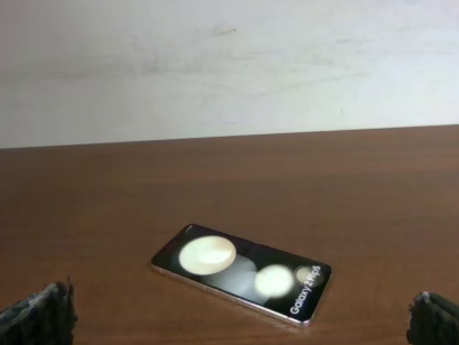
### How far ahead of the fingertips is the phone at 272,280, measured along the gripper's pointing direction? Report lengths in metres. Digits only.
0.183

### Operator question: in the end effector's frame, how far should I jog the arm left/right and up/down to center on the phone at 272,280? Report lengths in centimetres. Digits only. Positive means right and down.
(+2.1, +15.2)

